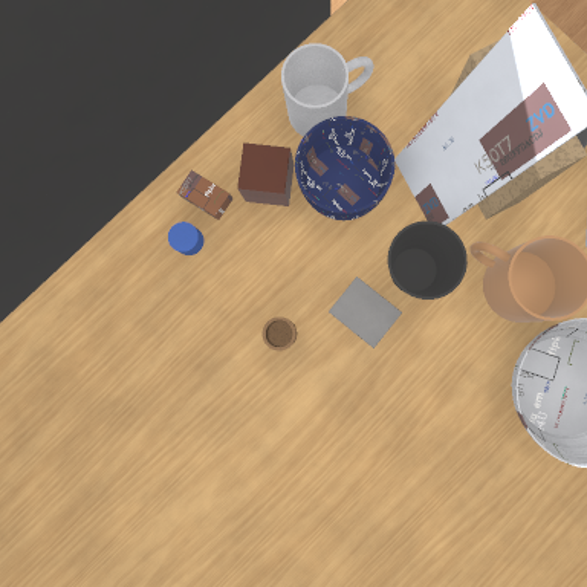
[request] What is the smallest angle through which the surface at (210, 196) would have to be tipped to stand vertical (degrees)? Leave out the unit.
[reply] 90
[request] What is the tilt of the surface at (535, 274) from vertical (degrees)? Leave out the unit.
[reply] 90
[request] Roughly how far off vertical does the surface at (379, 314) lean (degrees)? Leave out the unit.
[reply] 90
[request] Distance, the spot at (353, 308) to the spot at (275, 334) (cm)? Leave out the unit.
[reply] 10
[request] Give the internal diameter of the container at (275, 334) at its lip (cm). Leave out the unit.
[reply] 3
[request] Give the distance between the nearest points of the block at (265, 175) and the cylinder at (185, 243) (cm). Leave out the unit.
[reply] 7
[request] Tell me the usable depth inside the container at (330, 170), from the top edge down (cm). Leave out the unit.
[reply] 6
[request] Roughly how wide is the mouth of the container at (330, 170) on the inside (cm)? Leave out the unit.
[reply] 10
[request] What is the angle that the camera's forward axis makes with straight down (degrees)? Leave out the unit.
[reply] 7
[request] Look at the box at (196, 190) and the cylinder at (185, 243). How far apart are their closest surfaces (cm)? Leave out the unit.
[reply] 2
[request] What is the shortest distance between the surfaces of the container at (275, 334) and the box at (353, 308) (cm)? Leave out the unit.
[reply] 4
